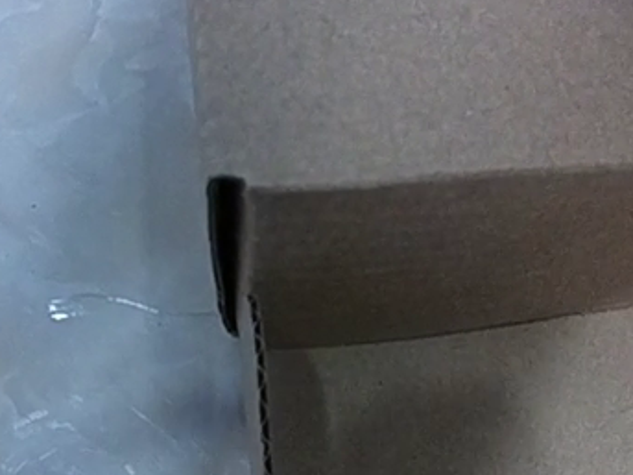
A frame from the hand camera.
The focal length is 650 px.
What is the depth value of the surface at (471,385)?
~12.0 cm
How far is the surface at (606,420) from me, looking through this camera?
~11.9 cm
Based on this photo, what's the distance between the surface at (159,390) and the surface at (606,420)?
~8.8 cm
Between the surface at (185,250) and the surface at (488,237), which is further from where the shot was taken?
the surface at (185,250)
